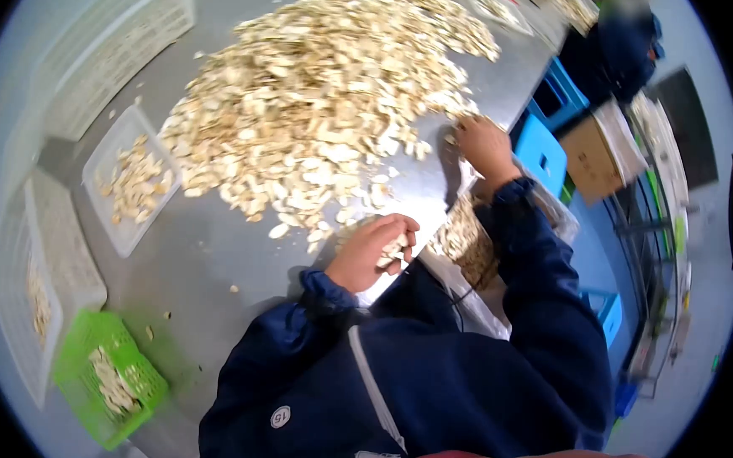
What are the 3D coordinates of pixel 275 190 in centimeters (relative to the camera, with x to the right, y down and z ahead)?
(-14.3, -6.0, 38.6)

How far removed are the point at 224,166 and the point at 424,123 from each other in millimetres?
367

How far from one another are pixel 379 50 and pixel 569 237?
0.657 m

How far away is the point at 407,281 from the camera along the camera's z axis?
1.505ft

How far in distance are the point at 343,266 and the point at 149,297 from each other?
0.355 metres

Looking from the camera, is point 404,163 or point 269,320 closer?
point 269,320

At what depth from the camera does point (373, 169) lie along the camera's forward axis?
0.422 m

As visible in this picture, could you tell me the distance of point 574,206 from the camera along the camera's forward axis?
1316 mm

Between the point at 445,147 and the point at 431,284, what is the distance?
0.271 m

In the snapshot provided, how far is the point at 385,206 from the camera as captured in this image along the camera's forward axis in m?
0.418

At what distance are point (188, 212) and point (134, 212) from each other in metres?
0.122

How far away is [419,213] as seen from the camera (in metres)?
0.428

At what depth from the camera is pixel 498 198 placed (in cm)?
36.3

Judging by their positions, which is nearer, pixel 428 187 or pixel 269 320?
pixel 269 320

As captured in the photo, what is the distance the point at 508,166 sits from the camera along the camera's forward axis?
1.210ft

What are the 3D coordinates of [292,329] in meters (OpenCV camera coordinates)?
(-0.095, 0.132, 0.312)

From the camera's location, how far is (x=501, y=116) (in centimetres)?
49.6

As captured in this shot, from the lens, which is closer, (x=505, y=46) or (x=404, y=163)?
(x=404, y=163)

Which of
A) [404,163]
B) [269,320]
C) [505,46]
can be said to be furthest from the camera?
[505,46]

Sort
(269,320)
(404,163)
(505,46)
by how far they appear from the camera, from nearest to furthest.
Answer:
(269,320)
(404,163)
(505,46)

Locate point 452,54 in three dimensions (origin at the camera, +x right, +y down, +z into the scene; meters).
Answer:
(0.216, -0.415, 0.496)

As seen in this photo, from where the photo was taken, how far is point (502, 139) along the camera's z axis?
38.1 cm

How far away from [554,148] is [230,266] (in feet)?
3.716
